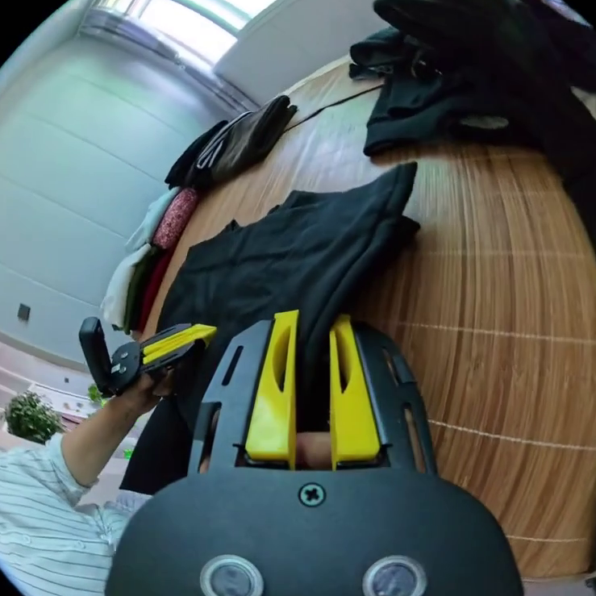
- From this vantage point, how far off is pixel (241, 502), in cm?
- I'd estimate 3.8 centimeters.
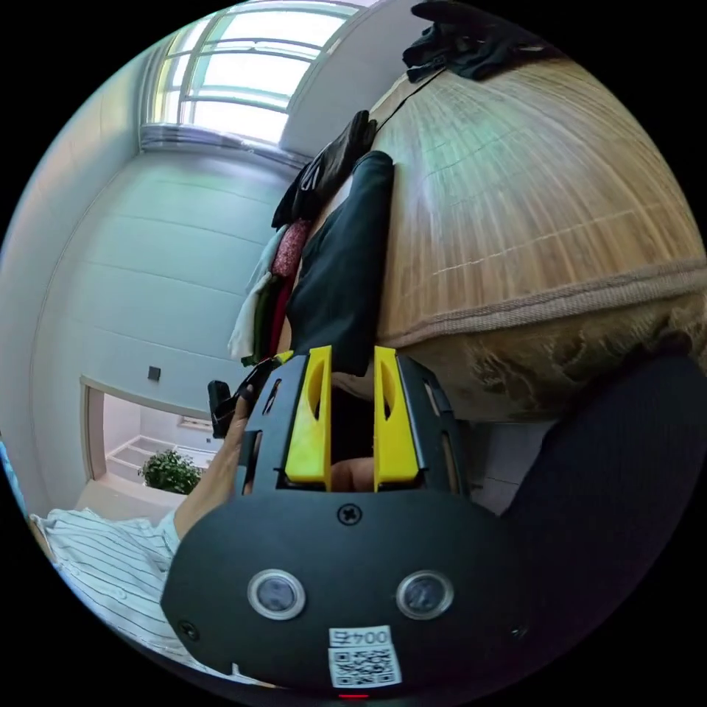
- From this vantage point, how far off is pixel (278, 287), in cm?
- I'd estimate 83.8 centimeters.
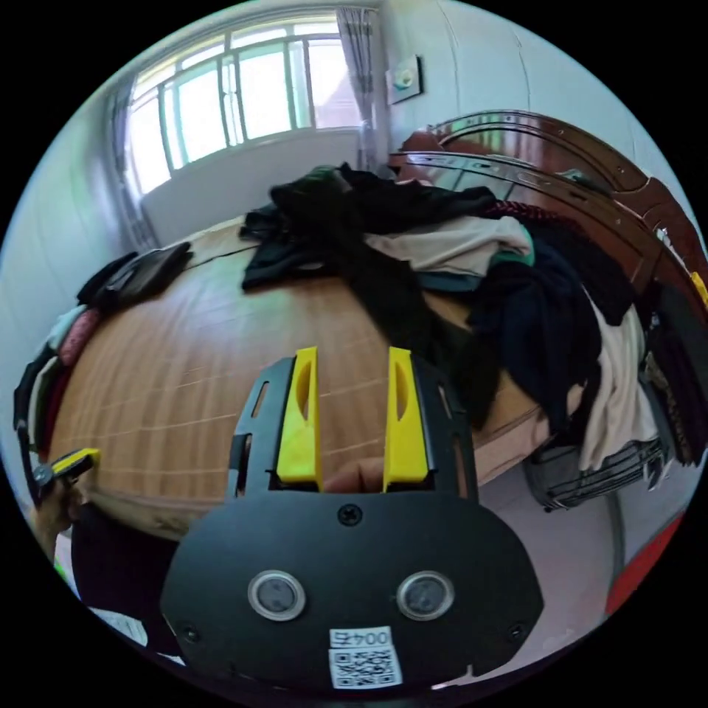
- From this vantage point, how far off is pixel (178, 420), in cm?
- I'd estimate 23.0 centimeters.
